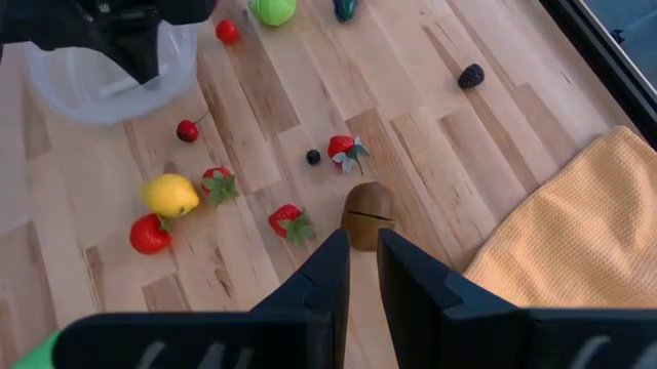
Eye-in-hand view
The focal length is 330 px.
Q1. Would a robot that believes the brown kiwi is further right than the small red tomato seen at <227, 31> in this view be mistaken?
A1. no

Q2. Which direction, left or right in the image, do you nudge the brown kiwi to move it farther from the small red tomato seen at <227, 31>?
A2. right

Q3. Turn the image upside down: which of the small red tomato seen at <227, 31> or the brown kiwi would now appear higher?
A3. the brown kiwi

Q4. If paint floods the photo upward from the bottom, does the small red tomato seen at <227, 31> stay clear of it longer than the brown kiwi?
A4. yes

